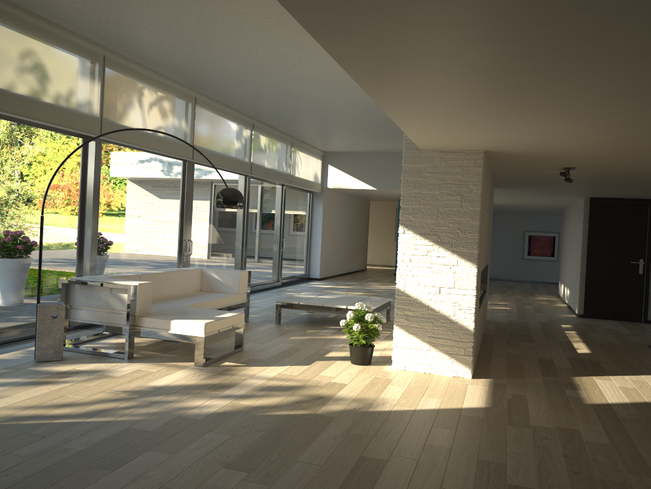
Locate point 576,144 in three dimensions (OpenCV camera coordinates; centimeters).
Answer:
(191, -70, 430)

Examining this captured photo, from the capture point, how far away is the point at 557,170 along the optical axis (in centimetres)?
588

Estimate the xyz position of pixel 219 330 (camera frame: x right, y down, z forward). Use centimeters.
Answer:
(-94, 82, 500)

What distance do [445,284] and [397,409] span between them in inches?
54.6

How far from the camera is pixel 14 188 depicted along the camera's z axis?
5.27 m

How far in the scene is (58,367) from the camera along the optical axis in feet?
14.9

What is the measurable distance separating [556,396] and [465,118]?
2360 mm

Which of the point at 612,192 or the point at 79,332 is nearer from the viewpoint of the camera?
the point at 79,332

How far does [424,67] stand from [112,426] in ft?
8.61

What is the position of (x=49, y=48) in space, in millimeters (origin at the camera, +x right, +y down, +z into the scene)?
(-2632, -1804, 5384)

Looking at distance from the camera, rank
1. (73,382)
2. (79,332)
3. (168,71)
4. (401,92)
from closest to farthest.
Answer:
(401,92) → (73,382) → (79,332) → (168,71)

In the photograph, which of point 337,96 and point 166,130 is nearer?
point 166,130

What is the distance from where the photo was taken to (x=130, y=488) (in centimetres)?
255

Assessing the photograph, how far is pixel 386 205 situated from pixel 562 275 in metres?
9.07

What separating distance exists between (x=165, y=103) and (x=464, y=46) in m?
5.72

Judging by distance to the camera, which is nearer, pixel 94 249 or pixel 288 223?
pixel 94 249

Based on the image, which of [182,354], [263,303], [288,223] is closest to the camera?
[182,354]

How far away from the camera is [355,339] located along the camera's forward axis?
5.06m

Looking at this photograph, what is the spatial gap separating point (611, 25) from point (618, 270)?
808 centimetres

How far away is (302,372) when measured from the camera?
15.6ft

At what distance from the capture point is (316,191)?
13.0 metres

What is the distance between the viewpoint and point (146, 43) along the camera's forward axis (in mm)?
5878

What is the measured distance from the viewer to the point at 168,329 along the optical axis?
15.9 ft
